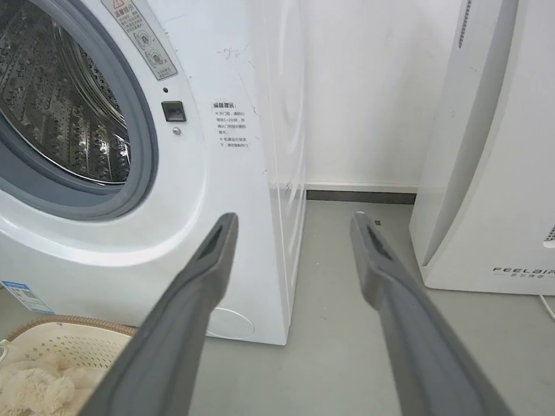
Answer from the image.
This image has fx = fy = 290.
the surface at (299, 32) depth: 56.6cm
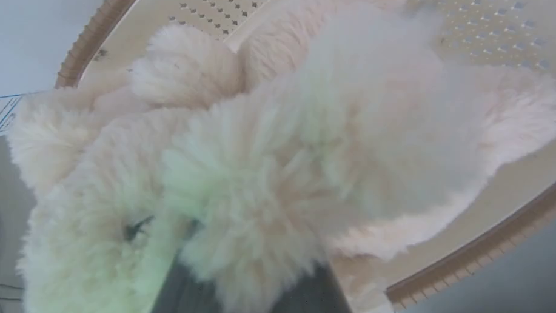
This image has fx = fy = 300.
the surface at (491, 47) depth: 22.4cm
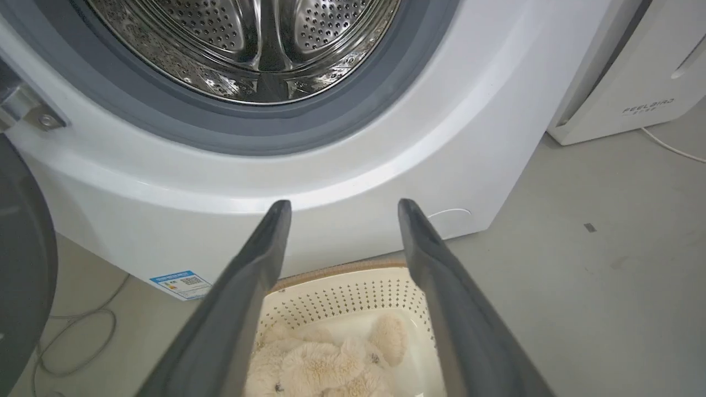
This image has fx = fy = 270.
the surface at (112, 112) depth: 23.2cm
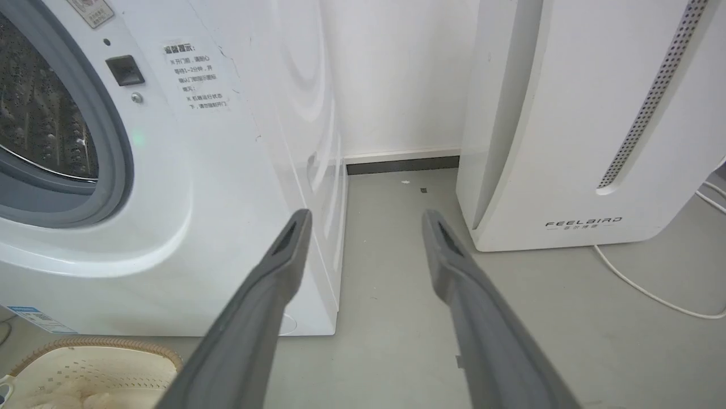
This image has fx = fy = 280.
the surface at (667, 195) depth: 47.2cm
